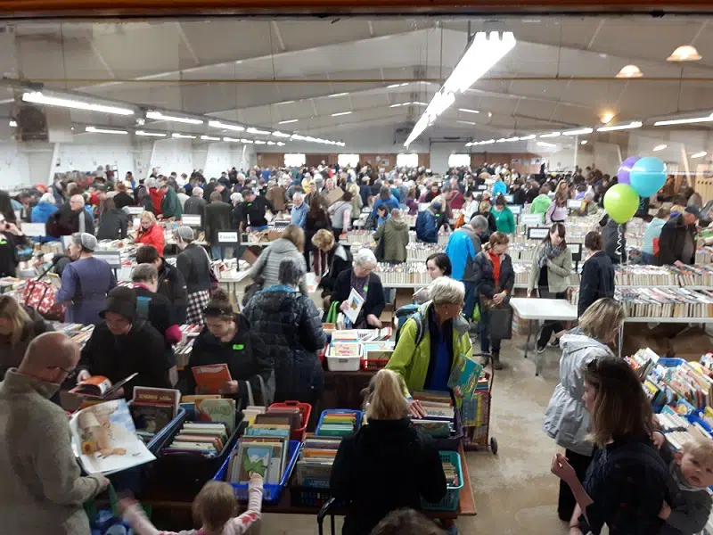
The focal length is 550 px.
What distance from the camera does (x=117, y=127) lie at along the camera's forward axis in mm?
3908

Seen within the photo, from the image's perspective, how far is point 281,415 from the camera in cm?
329

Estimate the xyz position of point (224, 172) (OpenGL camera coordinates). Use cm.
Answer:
(-176, 126, -729)

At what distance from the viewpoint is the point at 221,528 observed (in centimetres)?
250

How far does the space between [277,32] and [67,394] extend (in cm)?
185

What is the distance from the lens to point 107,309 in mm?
3428

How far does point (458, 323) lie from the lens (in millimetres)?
3572

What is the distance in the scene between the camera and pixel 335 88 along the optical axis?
7.71 m

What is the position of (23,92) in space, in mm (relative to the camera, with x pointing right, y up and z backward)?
(-1506, 792, -2484)

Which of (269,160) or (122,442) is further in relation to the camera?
(269,160)

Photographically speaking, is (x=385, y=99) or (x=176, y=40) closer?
(x=176, y=40)

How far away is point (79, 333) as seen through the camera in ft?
9.85

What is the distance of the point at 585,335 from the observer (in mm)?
3490

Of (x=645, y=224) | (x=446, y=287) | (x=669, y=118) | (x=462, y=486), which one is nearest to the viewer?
(x=462, y=486)

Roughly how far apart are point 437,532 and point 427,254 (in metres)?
7.06

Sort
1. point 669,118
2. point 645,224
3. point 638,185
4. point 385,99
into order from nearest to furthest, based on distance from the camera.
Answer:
point 669,118, point 638,185, point 645,224, point 385,99

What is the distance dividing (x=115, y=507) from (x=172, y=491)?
288 mm

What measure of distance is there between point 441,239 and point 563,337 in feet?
19.6

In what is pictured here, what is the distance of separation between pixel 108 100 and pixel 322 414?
234 cm

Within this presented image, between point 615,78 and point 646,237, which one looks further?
point 646,237

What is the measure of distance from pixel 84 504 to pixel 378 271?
5.29 m

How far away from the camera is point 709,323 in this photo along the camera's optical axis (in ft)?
20.1

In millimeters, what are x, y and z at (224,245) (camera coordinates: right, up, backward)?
(-1493, 246, -6191)
